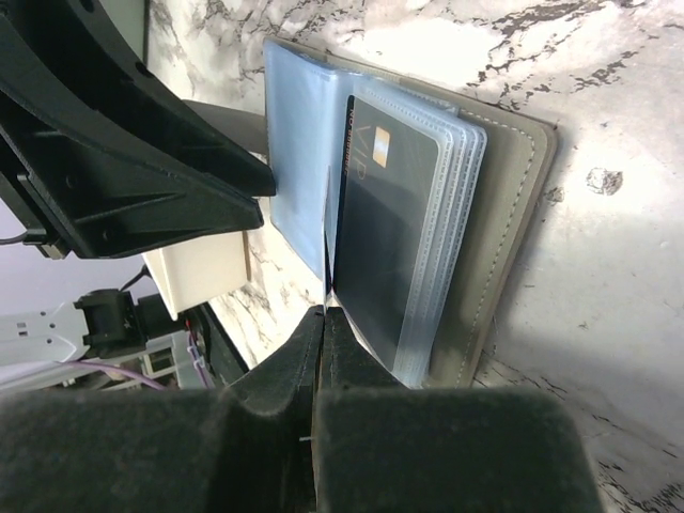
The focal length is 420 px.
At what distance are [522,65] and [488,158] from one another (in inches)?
0.94

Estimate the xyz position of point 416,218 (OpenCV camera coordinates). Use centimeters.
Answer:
(2.0, -1.2, 12.1)

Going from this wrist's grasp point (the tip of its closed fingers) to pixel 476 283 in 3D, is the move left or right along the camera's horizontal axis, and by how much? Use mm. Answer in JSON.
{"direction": "right", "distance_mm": 46}

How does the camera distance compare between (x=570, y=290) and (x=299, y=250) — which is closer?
(x=570, y=290)

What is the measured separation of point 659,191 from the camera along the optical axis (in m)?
0.085

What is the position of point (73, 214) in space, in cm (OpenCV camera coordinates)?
(-11.8, -2.0, 18.0)

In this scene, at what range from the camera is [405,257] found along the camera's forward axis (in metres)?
0.130

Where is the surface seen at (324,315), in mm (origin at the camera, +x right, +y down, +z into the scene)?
(-7, 18, 133)

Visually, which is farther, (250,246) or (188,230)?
(250,246)

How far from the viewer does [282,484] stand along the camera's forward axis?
60 mm

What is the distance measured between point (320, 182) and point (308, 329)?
78mm

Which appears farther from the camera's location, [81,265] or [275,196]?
[81,265]

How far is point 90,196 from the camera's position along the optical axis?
7.14 inches

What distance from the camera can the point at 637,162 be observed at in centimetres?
8.7

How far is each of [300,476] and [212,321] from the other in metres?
0.466

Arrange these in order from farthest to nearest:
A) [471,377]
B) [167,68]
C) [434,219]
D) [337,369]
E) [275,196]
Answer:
[167,68] → [275,196] → [471,377] → [434,219] → [337,369]

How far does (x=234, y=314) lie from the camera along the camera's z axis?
0.407 m

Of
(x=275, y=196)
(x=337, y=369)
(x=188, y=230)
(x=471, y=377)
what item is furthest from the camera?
(x=275, y=196)

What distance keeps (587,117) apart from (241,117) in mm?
189

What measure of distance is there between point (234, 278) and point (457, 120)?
25.2 cm

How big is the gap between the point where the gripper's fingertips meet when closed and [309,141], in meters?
0.073

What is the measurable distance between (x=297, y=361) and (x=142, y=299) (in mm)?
564

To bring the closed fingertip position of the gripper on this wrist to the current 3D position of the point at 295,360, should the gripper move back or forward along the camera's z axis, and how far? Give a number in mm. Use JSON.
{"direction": "back", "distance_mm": 55}

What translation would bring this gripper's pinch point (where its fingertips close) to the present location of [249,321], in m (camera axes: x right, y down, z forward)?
(-0.078, 0.035, 0.218)

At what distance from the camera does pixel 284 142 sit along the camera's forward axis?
7.74 inches

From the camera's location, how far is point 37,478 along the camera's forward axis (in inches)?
1.16

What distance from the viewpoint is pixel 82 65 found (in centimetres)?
17.9
